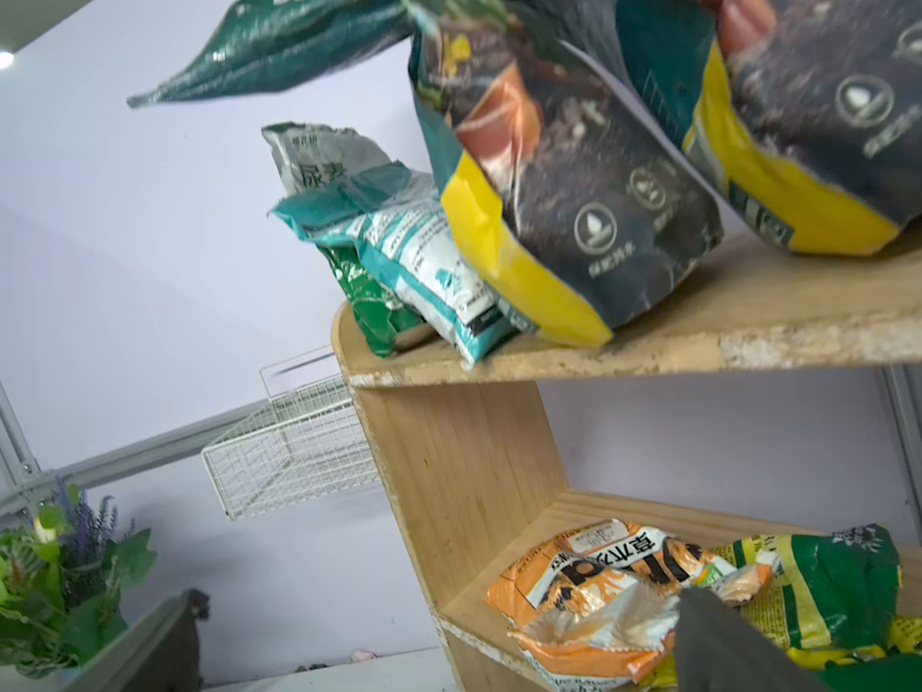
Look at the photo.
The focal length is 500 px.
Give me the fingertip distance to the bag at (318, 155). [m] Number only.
0.386

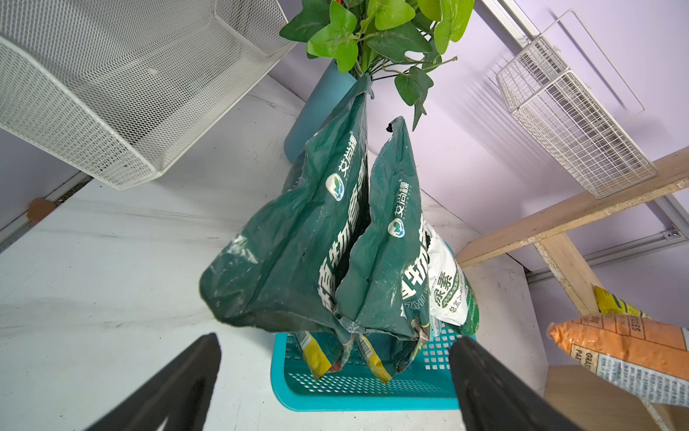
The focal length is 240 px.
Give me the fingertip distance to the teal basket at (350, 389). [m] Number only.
0.240

